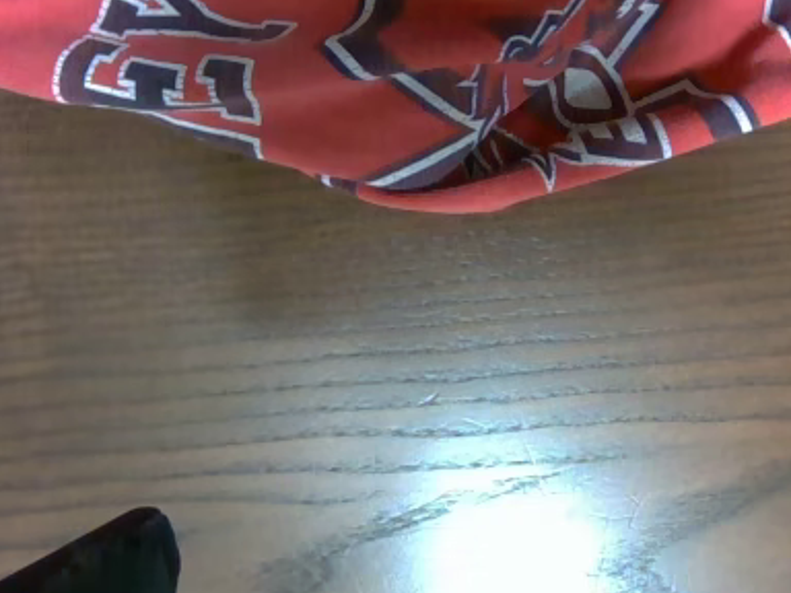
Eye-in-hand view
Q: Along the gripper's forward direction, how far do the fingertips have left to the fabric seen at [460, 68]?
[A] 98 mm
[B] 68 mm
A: A
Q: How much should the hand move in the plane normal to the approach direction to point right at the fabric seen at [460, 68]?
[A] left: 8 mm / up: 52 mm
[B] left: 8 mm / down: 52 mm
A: A
